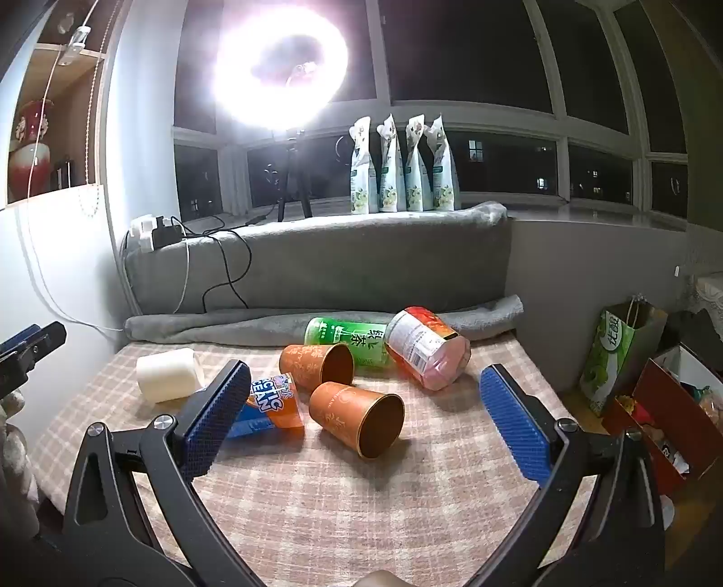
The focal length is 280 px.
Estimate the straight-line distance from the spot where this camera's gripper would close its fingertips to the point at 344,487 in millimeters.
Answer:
173

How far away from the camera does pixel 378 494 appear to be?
199 millimetres

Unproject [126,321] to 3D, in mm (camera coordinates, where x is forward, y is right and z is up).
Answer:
(470, -552, -84)

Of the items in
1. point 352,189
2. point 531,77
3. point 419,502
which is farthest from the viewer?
point 531,77

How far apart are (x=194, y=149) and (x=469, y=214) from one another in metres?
1.037

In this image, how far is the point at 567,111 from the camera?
90.9cm

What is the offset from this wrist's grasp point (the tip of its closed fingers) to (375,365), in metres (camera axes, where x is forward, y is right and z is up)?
(0.250, 0.016, -0.076)

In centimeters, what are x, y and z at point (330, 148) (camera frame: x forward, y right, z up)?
(112.9, -14.6, 61.0)

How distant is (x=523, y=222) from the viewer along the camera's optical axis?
1.375ft

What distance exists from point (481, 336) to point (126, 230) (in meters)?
0.845

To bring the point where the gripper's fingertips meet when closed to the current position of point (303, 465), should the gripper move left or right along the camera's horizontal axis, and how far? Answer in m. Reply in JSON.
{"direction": "left", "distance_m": 0.062}

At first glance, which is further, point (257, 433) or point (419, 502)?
point (257, 433)

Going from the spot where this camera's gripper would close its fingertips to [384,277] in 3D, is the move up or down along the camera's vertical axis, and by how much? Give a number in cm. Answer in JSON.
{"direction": "up", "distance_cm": 4.9}

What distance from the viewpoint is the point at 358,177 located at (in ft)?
1.911

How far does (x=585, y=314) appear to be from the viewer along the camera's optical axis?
0.471 m

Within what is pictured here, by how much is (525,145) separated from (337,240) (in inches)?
46.02

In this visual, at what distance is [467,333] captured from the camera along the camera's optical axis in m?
0.408

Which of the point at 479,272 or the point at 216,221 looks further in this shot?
the point at 216,221

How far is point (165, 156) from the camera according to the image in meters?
0.646

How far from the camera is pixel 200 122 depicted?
0.875 metres

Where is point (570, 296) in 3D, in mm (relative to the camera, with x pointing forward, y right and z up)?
(458, 427, -23)

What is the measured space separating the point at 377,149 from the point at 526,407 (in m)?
0.619

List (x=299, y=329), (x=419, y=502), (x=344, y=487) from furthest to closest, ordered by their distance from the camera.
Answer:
(x=299, y=329)
(x=344, y=487)
(x=419, y=502)

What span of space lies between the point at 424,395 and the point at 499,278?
25.8 centimetres

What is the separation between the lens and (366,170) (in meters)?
0.566

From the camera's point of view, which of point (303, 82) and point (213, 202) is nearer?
point (303, 82)

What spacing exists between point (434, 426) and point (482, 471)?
0.267ft
